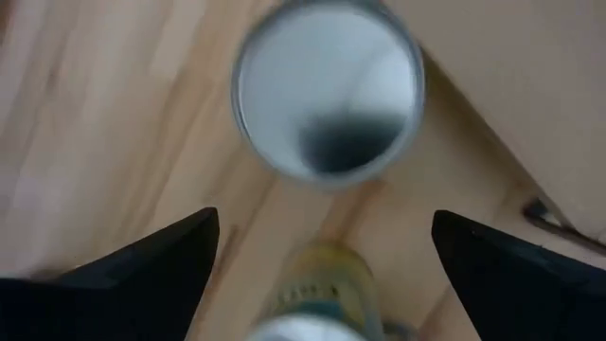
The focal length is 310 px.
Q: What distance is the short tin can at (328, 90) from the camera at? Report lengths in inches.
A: Close to 4.2 inches.
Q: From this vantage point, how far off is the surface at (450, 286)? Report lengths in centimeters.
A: Somewhere near 20.3 centimeters.
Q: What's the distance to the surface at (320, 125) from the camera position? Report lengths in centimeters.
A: Depth: 10.7 centimeters.
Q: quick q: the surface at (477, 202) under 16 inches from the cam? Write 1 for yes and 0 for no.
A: 1
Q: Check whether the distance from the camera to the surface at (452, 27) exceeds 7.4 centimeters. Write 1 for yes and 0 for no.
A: 1
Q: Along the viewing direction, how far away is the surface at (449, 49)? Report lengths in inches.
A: Somewhere near 5.9 inches.
